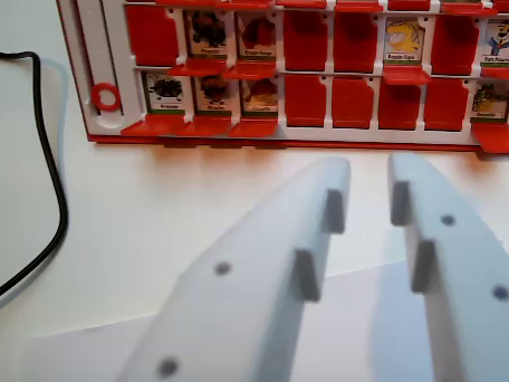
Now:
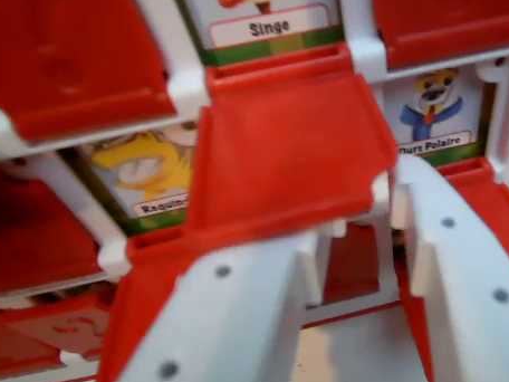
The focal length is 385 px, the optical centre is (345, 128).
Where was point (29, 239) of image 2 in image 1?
[360, 48]
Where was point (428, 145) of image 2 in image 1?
[496, 59]
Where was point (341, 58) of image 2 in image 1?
[478, 4]
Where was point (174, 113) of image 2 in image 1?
[428, 10]
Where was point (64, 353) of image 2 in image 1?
[327, 117]
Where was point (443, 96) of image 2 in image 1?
[506, 36]
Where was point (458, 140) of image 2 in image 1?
[508, 60]
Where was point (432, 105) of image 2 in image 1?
[501, 39]
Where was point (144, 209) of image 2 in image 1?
[389, 56]
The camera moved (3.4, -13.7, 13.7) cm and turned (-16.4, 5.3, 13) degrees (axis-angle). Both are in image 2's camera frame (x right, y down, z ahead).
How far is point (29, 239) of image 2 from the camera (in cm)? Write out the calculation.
Match in image 1: (360, 48)
Lens distortion: small
Without the rotation = (360, 48) rotated by (16.4, -5.3, -13) degrees = (290, -75)
Parallax in y = -75 - 239 = -314 px
Pixels from centre = -75 - 128 = -203 px
Depth = (focal length · move down - pixels from centre · move ahead) / parallax = (385 · (-13.7) - (-203) · 13.7) / (-314) = (-5274.5 - (-2781.1)) / (-314) = -2493.4 / (-314) = 7.9 cm
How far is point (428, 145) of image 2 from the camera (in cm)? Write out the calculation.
Match in image 1: (496, 59)
Lens distortion: small
Without the rotation = (496, 59) rotated by (16.4, -5.3, -13) degrees = (437, -92)
Parallax in y = -92 - 145 = -237 px
Pixels from centre = -92 - 128 = -220 px
Depth = (focal length · move down - pixels from centre · move ahead) / parallax = (385 · (-13.7) - (-220) · 13.7) / (-237) = (-5274.5 - (-3014)) / (-237) = -2260.5 / (-237) = 9.5 cm
